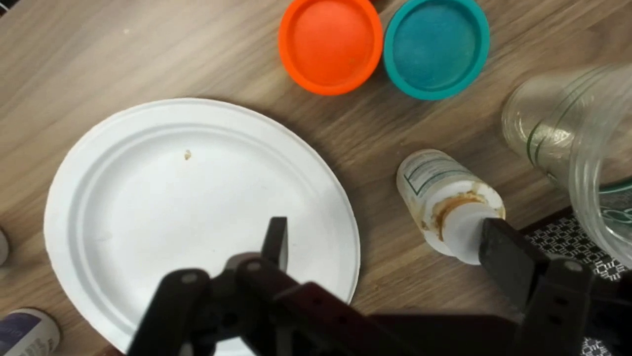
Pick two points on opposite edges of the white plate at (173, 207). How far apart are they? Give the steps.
True size ≈ 21.0 cm
Edges: (45, 247), (340, 183)
Size in the image = √((340 - 45)² + (247 - 183)²) = 302 px
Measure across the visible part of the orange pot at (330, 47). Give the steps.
True size ≈ 5.1 cm
Edges: (278, 47), (382, 47)
Size in the image = 382 - 278 = 104 px
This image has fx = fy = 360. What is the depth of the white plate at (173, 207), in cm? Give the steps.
Depth = focal length · true size / size in the image = 360 · 21.0 / 302 = 25.0 cm
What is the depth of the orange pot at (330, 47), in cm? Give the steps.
Depth = focal length · true size / size in the image = 360 · 5.1 / 104 = 17.7 cm
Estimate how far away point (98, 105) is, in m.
0.243
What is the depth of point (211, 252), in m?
0.275
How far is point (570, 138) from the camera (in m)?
0.149
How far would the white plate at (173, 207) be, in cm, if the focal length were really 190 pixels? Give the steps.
Depth = focal length · true size / size in the image = 190 · 21.0 / 302 = 13.2 cm
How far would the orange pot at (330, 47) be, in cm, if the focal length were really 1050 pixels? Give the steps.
Depth = focal length · true size / size in the image = 1050 · 5.1 / 104 = 51.5 cm
